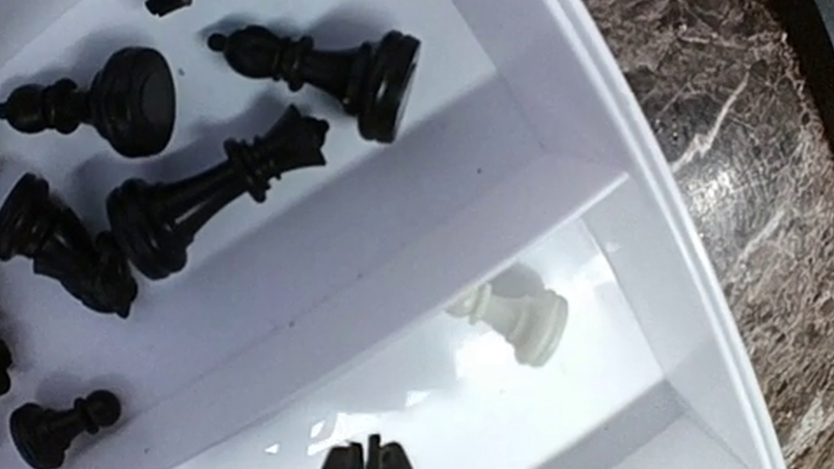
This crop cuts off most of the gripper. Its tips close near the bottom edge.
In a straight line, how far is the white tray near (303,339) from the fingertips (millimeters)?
approximately 26 millimeters

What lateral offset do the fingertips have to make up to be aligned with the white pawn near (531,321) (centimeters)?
right by 3.5 centimeters

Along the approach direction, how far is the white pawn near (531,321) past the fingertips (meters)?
approximately 0.031 meters

